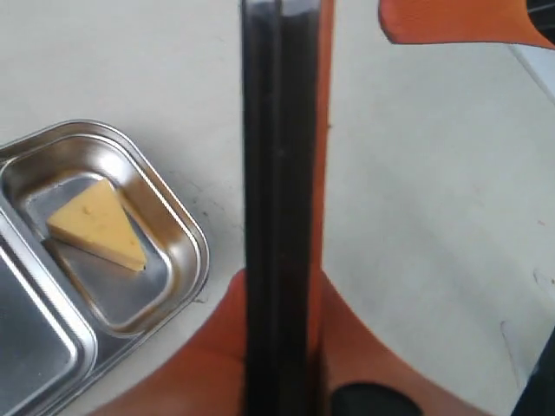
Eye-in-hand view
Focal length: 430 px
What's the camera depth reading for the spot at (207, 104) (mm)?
Maybe 422 millimeters.
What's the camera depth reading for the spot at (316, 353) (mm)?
Maybe 73 millimeters.
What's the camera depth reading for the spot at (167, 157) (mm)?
Maybe 382 millimeters.
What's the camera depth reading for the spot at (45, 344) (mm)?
Maybe 292 millimeters.
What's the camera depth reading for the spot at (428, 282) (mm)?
Maybe 452 millimeters.
